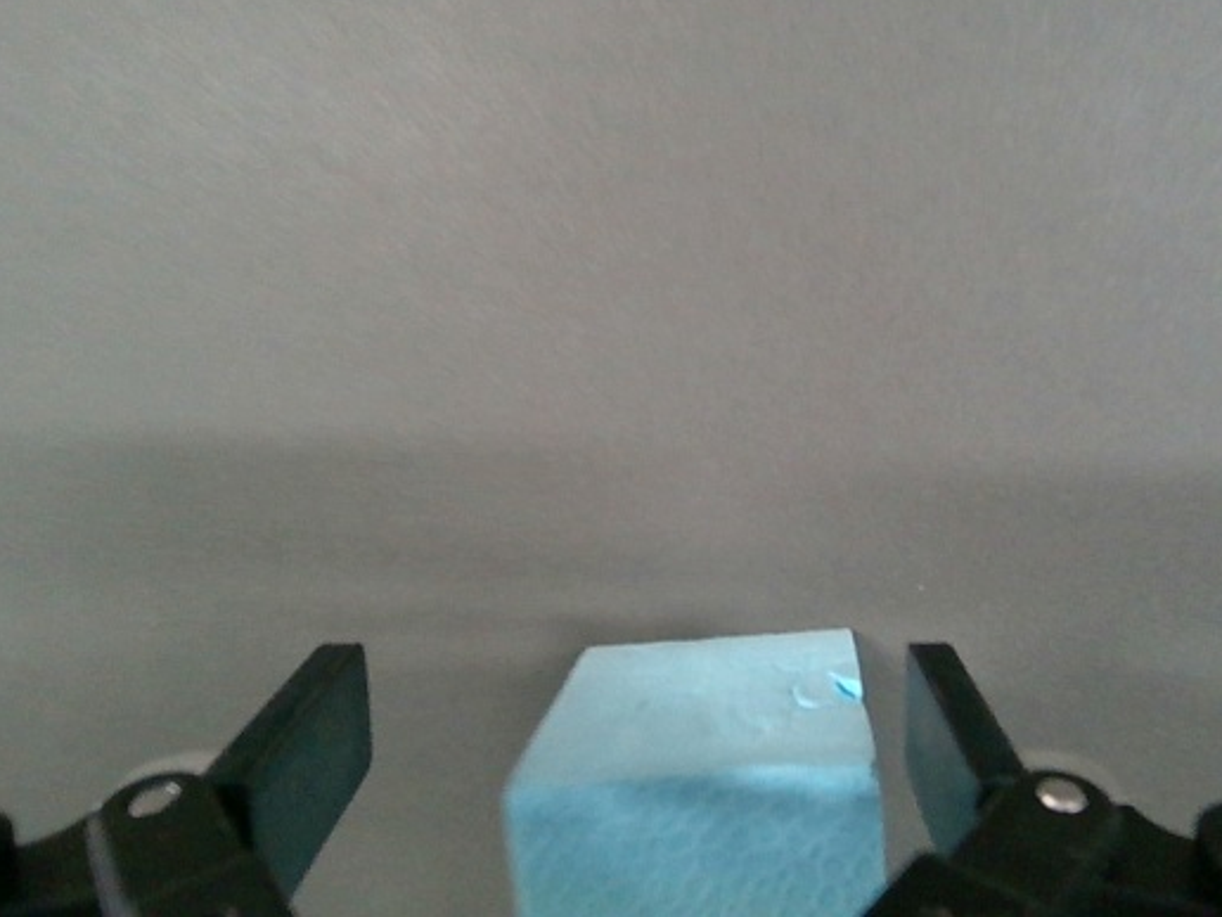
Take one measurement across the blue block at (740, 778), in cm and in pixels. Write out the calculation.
True size ≈ 5.6 cm
Opposite edges: (504, 792), (878, 771)
Apparent size = √((878 − 504)² + (792 − 771)²) = 375 px
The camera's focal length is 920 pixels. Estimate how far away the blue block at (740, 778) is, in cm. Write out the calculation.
Distance from the camera = focal length × true size ÷ apparent size = 920 × 5.6 ÷ 375 = 13.7 cm
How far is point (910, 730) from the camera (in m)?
0.146
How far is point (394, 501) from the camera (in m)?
0.200
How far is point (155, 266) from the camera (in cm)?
20.0
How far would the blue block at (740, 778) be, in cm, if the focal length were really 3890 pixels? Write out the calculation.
Distance from the camera = focal length × true size ÷ apparent size = 3890 × 5.6 ÷ 375 = 58.1 cm
